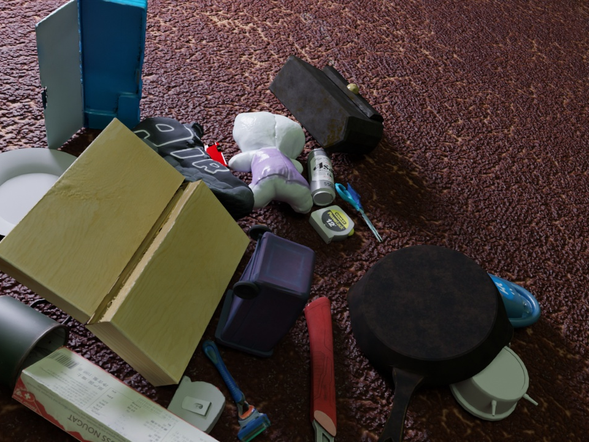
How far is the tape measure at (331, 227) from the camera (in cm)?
93.8
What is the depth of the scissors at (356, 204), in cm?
97.4
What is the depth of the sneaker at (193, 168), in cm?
87.5
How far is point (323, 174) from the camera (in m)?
0.963
